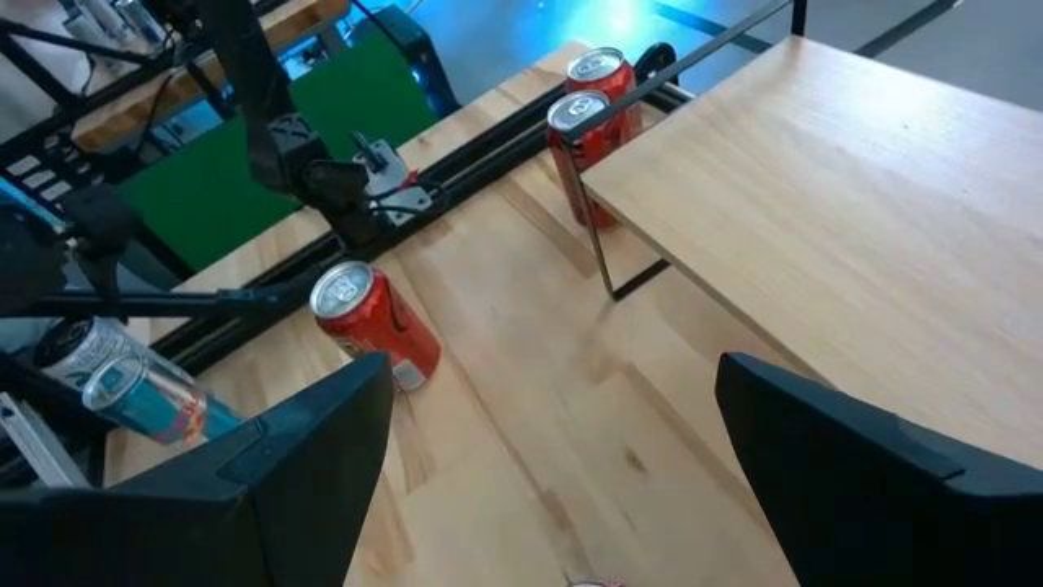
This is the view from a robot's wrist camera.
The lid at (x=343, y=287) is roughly 55 mm across.
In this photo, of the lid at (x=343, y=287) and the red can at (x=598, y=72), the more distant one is the red can.
